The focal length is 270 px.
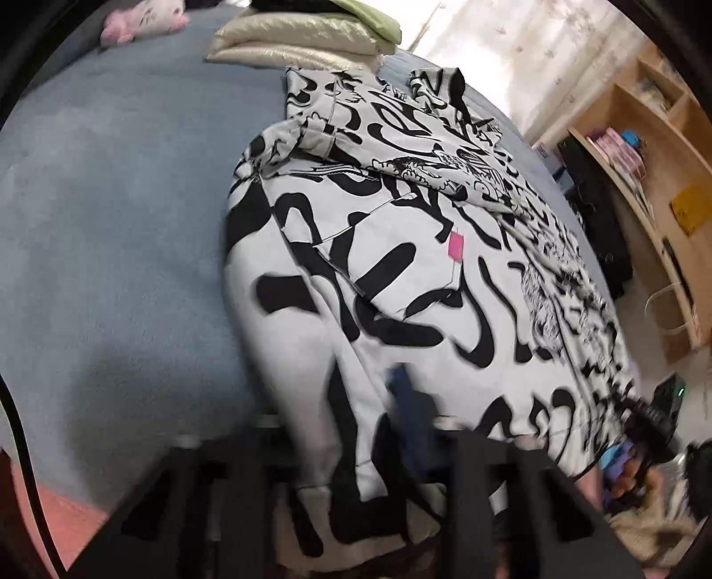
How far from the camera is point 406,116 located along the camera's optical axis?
318 mm

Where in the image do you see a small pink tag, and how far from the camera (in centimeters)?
(455, 245), 20.8 centimeters

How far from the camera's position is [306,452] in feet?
0.261

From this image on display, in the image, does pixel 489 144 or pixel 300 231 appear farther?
pixel 489 144

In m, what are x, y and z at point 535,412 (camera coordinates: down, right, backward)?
(0.071, 0.116, -0.139)

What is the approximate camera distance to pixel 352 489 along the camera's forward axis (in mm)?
80

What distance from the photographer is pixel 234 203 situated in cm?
12.3

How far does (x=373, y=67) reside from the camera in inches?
13.32

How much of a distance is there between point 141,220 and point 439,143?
344 mm

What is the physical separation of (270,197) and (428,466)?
15.7 centimetres

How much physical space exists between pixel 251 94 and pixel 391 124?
0.173 metres

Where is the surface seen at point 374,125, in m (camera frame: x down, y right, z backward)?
(-0.201, 0.021, -0.270)

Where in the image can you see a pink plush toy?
[142, 17]

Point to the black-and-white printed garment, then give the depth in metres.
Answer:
(400, 276), 0.159 metres

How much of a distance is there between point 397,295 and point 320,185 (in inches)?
3.68

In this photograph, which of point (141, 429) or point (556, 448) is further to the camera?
point (556, 448)

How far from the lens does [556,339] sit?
0.229 metres

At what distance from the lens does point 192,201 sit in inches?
5.43

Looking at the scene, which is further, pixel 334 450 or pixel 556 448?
pixel 556 448

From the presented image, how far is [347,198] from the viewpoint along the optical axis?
181 mm
